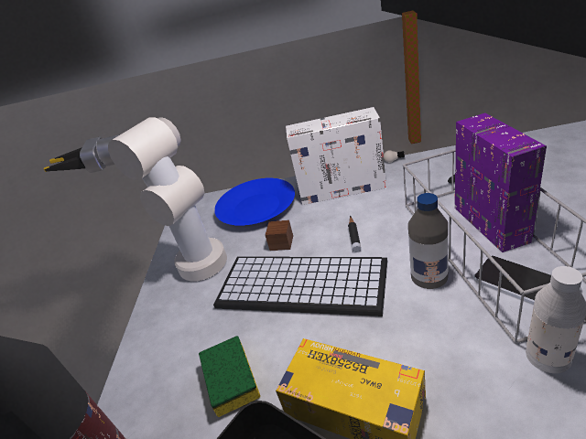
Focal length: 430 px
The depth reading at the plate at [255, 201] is 104.1 cm.
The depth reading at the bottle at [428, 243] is 65.5 cm.
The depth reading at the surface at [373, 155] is 92.8 cm.
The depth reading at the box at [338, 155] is 92.4 cm.
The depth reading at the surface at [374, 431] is 49.9 cm.
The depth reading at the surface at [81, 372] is 151.2 cm.
